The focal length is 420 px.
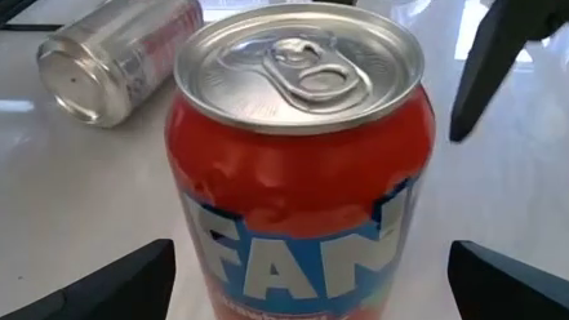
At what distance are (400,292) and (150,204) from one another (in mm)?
140

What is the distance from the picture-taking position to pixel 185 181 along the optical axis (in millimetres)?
97

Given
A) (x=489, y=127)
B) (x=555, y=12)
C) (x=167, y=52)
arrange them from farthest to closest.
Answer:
(x=167, y=52), (x=489, y=127), (x=555, y=12)

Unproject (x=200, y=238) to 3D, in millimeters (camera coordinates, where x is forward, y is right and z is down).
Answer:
(107, -22, 20)

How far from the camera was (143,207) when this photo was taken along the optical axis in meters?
0.23

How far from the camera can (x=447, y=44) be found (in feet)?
1.17

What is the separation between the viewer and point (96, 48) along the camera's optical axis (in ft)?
0.84

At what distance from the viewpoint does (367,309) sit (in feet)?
0.41

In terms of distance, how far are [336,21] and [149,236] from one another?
6.04 inches

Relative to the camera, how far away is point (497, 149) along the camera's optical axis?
10.18 inches

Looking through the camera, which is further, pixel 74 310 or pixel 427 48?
pixel 427 48

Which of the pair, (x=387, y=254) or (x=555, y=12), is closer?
(x=387, y=254)

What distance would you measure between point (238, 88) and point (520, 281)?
6.9 centimetres

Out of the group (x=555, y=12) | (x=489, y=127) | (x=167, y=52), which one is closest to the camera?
(x=555, y=12)

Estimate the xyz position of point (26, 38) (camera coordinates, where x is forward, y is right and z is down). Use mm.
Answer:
(398, -252, -119)

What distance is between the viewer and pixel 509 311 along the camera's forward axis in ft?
0.27

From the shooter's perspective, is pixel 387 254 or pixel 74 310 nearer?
pixel 74 310

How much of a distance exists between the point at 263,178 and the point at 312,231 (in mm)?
17

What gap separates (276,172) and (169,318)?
0.409 ft

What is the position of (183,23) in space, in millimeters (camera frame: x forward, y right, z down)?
(326, -78, -105)

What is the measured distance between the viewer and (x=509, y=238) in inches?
8.23

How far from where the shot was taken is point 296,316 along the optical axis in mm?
115

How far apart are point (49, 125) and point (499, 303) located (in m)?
0.30
